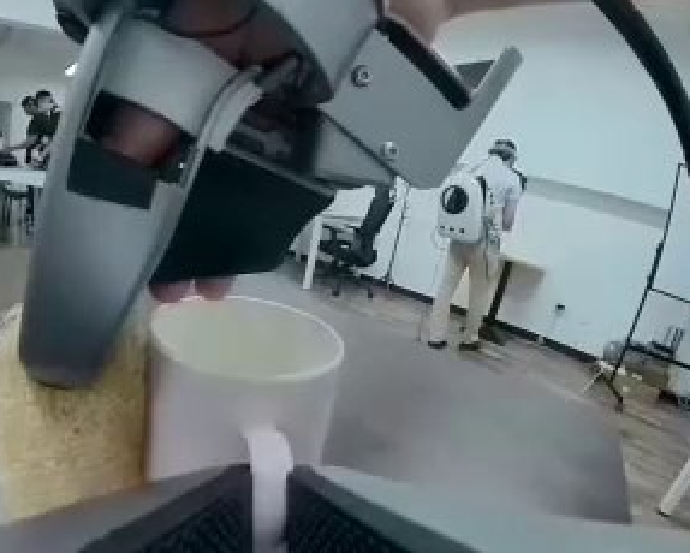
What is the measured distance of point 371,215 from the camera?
3.34 m

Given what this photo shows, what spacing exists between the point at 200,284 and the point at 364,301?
3.26 metres

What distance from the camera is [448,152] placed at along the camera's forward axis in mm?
128

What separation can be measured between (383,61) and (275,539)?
144mm

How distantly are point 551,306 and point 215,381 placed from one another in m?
3.66

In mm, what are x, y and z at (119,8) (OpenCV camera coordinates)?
(-53, -70, 69)

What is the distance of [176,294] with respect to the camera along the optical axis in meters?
0.13

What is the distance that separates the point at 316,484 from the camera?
76mm

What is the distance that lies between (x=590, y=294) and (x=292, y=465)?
367.4cm

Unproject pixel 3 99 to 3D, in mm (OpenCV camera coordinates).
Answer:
(-3811, -2166, 2821)

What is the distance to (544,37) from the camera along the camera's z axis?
9.486 feet

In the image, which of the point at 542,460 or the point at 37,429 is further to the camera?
the point at 542,460

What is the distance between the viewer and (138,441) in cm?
10.5

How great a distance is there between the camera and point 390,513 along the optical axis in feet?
0.21

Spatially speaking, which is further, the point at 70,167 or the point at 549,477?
the point at 549,477

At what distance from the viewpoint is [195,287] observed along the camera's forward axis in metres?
0.13

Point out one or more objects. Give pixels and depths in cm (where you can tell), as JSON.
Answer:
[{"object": "white cup", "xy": [239, 373]}, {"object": "sponge", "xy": [61, 421], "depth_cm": 9.6}]
